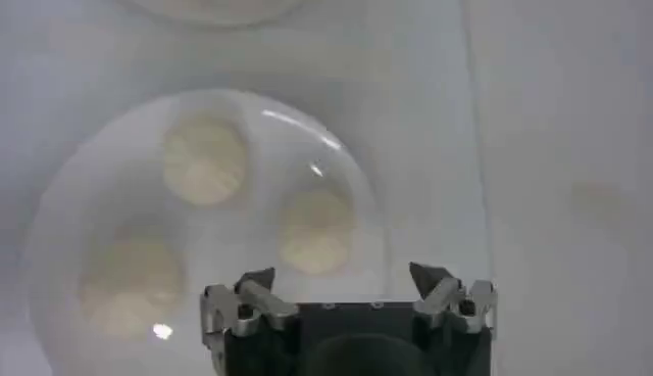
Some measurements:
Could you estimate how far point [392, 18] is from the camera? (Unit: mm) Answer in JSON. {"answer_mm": 414}
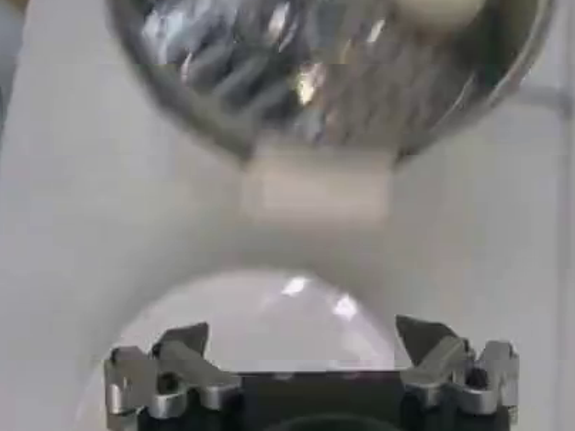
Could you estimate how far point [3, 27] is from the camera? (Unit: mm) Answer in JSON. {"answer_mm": 946}
